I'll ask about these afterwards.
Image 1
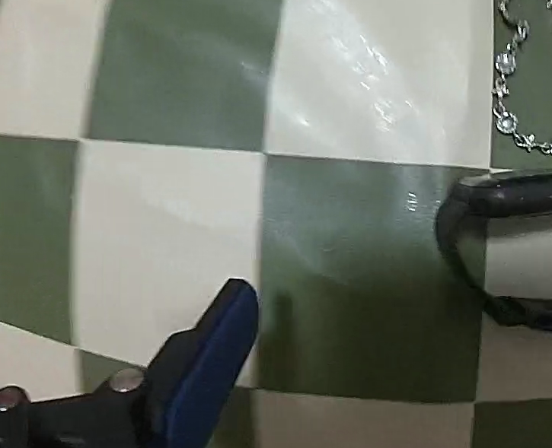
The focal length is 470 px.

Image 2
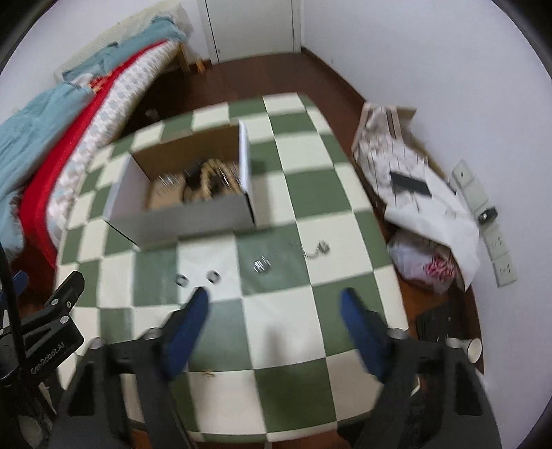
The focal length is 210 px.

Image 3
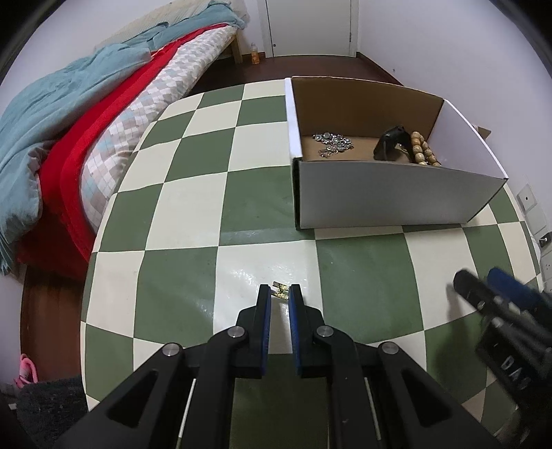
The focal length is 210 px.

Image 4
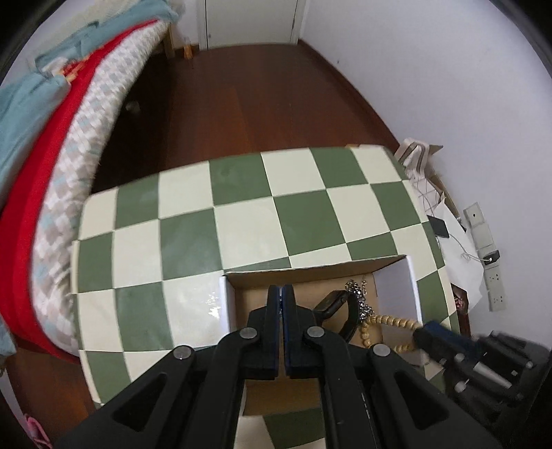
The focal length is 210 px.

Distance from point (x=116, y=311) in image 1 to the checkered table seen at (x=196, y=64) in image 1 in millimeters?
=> 96
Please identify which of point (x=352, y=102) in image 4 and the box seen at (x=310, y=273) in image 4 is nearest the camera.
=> box seen at (x=310, y=273) in image 4
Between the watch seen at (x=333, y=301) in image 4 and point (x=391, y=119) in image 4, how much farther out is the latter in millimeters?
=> 699
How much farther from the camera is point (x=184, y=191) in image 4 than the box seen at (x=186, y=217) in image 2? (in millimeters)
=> 40
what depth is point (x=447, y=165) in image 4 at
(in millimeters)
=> 649
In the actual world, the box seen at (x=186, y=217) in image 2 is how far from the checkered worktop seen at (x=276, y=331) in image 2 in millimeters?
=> 157
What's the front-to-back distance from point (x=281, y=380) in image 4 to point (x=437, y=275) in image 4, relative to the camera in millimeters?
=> 63
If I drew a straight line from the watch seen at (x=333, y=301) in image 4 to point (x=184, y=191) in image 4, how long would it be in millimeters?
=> 230
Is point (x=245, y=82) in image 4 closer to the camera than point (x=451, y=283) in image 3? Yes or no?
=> no
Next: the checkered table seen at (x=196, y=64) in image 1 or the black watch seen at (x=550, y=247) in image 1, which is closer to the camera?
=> black watch
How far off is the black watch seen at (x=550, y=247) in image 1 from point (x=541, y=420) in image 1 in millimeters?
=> 64
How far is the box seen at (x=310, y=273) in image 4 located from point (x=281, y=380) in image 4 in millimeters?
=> 129
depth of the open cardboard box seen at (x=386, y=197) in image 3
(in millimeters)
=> 124
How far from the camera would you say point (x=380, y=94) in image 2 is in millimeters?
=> 846
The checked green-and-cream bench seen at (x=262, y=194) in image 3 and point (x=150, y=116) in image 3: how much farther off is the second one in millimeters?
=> 151
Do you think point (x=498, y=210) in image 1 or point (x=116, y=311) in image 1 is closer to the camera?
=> point (x=498, y=210) in image 1
